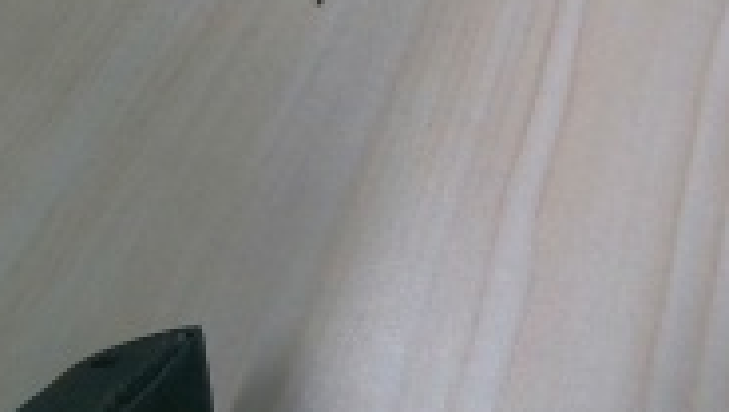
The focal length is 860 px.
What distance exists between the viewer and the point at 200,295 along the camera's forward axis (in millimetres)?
117

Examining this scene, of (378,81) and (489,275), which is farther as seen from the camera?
(378,81)

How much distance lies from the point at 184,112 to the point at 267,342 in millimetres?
41

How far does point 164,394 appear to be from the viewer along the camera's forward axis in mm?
80

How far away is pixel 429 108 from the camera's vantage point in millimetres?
131

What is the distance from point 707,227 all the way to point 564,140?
0.02 m

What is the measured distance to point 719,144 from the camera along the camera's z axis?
0.395ft

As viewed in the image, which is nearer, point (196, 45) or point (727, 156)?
point (727, 156)

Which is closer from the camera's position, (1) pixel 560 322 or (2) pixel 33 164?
(1) pixel 560 322

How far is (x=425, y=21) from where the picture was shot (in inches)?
5.56

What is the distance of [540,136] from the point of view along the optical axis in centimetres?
12.5

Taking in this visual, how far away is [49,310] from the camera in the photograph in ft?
0.39

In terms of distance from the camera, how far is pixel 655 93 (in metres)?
0.13

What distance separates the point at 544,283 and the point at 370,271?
0.02 m

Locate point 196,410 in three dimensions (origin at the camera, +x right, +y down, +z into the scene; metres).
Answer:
(-0.016, 0.020, 0.085)

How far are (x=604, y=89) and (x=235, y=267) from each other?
0.06 metres

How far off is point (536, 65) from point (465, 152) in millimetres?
20

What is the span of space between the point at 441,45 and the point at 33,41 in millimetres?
63

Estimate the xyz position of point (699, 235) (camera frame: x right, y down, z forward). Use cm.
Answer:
(4.6, 0.4, 11.2)

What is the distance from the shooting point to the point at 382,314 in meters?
0.11

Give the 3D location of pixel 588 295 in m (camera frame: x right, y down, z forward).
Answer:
(0.029, 0.012, 0.109)
